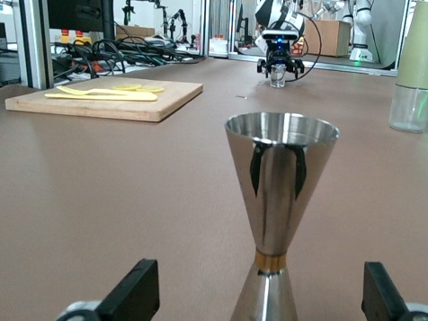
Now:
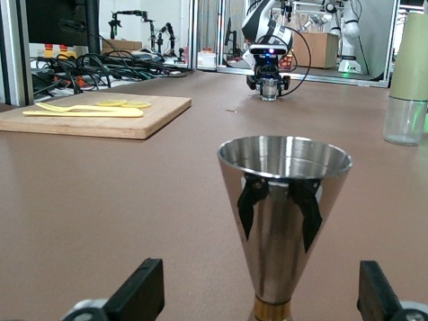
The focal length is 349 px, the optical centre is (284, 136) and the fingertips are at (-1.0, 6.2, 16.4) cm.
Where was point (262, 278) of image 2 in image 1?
[262, 232]
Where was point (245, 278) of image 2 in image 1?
[250, 244]
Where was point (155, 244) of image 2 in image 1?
[169, 214]
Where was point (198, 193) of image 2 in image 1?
[208, 171]
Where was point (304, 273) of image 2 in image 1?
[300, 235]
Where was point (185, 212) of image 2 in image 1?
[196, 188]
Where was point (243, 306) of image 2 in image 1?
[247, 267]
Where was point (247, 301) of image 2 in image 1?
[251, 263]
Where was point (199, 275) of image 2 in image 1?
[208, 241]
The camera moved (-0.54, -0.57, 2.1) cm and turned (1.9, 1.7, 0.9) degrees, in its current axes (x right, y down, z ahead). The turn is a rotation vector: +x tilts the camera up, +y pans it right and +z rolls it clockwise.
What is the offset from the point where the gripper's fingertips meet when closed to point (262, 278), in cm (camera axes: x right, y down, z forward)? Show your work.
In image 1: (262, 232)
Lens distortion: small
Corrected for the turn = (262, 232) rotated by (-1.9, -1.7, -0.9) degrees = (253, 245)
Shift in y = 245 − 278 = -33 px
Pixels from centre = 245 − 136 = 109 px
Depth = (focal length × move down − pixels from centre × move ahead) ÷ shift = (349 × (-0.57) − 109 × 2.1) ÷ (-33) = (-198.93 − 228.9) ÷ (-33) = -427.83 ÷ (-33) = 13.0 cm
Right of the camera = (x − centre x) × depth ÷ focal length = (262 − 284) × 13.0 ÷ 349 = -0.8 cm
Down from the camera = (y − centre y) × depth ÷ focal length = (278 − 136) × 13.0 ÷ 349 = 5.3 cm
Offset = (right, down, depth) − fingertips = (-0.8, 5.3, 13.0) − (-1.0, 6.2, 16.4) = (0.2, -0.9, -3.4) cm
Between the fingers? maybe
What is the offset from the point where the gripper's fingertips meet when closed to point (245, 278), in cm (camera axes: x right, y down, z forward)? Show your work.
In image 1: (250, 244)
Lens distortion: small
Corrected for the turn = (250, 244) rotated by (-1.9, -1.7, -0.9) degrees = (241, 258)
Shift in y = 258 − 278 = -20 px
Pixels from centre = 258 − 136 = 122 px
Depth = (focal length × move down − pixels from centre × move ahead) ÷ shift = (349 × (-0.57) − 122 × 2.1) ÷ (-20) = (-198.93 − 256.2) ÷ (-20) = -455.13 ÷ (-20) = 22.8 cm
Right of the camera = (x − centre x) × depth ÷ focal length = (245 − 284) × 22.8 ÷ 349 = -2.5 cm
Down from the camera = (y − centre y) × depth ÷ focal length = (278 − 136) × 22.8 ÷ 349 = 9.3 cm
Offset = (right, down, depth) − fingertips = (-2.5, 9.3, 22.8) − (-1.0, 6.2, 16.4) = (-1.5, 3.1, 6.4) cm
Between the fingers? no
